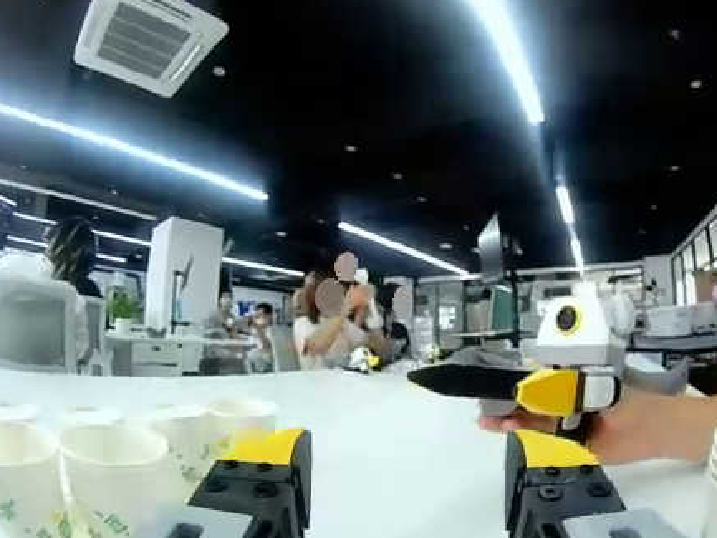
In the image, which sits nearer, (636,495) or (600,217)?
(636,495)

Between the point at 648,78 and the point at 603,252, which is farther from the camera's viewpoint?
the point at 603,252

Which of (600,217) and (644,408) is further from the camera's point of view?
(600,217)

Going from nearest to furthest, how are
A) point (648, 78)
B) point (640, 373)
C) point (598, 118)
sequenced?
point (640, 373)
point (648, 78)
point (598, 118)

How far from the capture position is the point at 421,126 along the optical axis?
2.92 meters

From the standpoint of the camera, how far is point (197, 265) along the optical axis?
539.1 cm

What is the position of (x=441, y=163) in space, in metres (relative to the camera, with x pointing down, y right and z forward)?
(-1.119, 0.844, 3.498)

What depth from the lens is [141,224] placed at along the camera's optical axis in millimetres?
5367

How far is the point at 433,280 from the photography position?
19.529 ft

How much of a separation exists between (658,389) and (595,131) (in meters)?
3.04

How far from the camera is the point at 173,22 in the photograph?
4.808 ft

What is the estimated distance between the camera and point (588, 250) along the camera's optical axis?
4.79 m

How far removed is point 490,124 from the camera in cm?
277.1

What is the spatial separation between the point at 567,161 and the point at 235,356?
13.031 feet

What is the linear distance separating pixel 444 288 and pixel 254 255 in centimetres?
331.2

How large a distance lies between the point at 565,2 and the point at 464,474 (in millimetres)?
2358

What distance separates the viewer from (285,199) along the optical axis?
14.990 ft

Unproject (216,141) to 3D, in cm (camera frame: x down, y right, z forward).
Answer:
(-126.2, -147.2, 317.5)

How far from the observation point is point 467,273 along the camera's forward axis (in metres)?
5.56

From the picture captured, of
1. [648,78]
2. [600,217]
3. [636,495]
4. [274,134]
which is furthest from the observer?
[600,217]

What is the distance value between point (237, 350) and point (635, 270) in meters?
5.92

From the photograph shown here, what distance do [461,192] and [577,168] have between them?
1468mm

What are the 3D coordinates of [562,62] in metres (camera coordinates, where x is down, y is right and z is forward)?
(-1.506, 1.375, 1.864)
